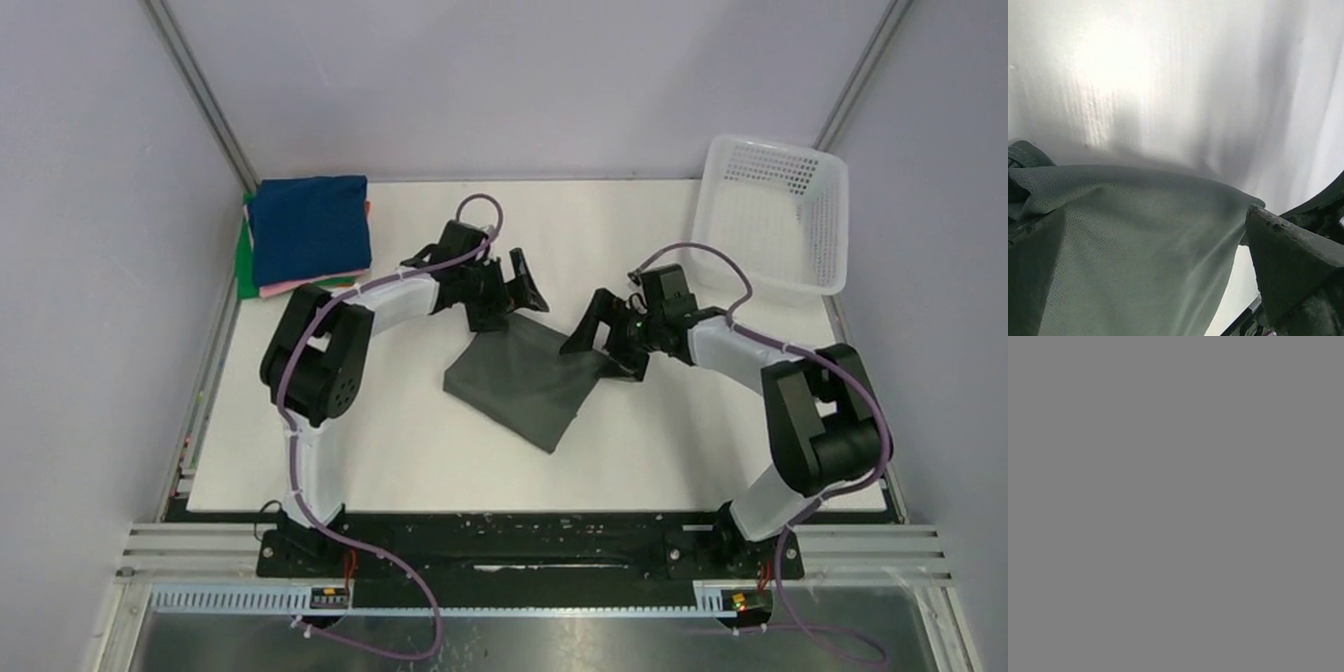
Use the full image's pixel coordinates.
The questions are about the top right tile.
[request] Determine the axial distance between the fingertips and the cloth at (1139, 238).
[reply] It's 0.3 in.
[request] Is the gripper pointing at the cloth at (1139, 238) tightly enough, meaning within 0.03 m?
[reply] No.
